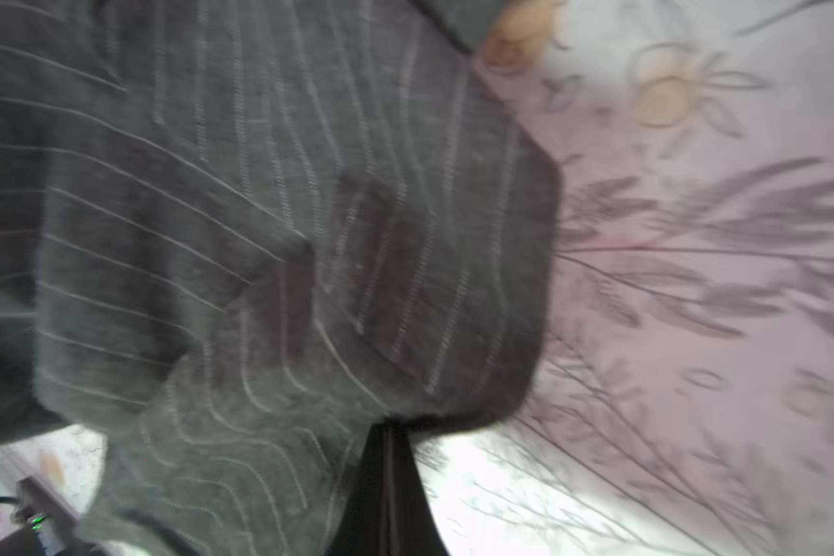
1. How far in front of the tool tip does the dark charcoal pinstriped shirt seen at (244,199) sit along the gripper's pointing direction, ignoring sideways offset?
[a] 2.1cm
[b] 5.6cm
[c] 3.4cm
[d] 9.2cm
c
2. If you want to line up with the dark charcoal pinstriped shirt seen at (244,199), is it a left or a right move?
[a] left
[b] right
a
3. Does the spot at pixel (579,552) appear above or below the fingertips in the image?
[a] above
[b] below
b
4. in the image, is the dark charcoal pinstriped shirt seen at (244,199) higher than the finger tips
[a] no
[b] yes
b
